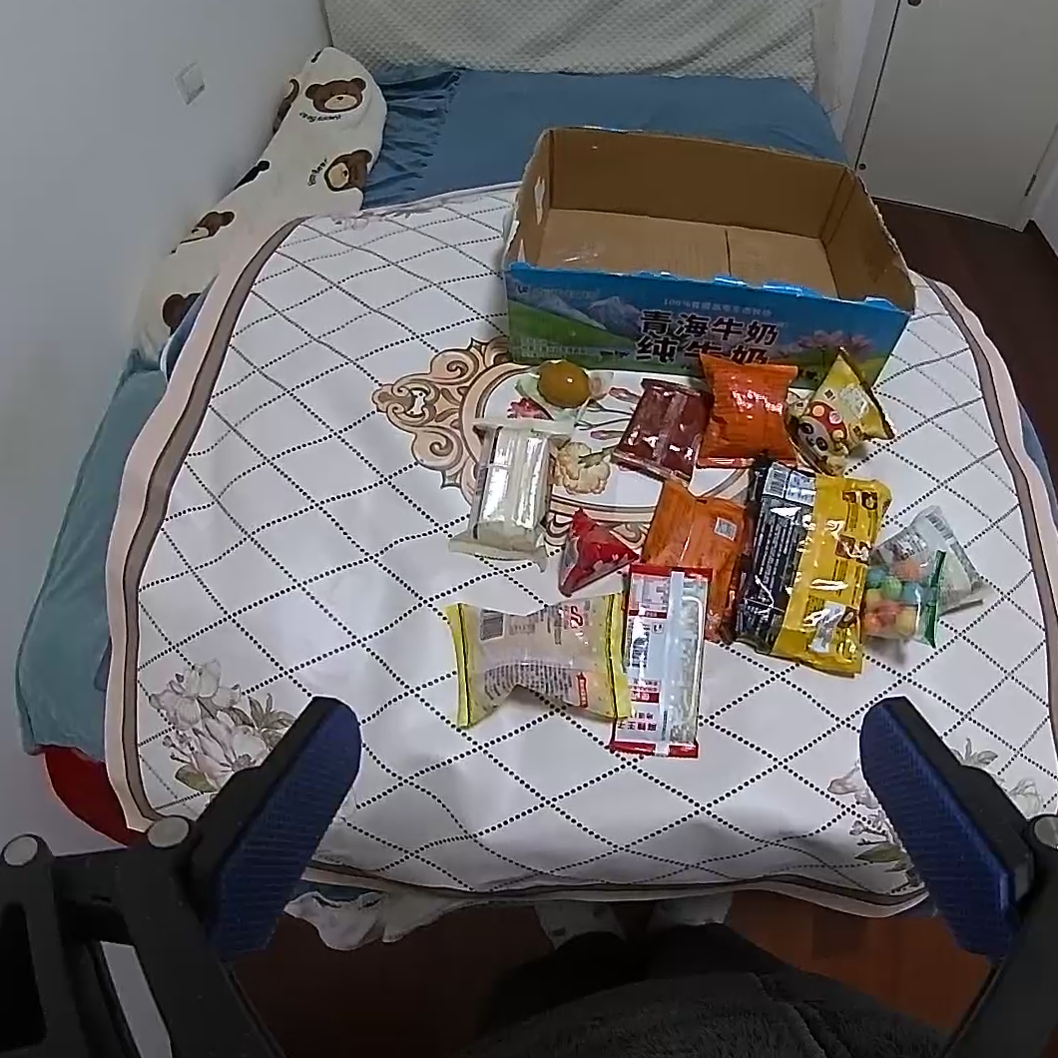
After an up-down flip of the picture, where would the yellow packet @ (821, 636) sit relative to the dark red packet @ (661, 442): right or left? Right
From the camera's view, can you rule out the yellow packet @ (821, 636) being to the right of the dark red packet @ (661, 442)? No
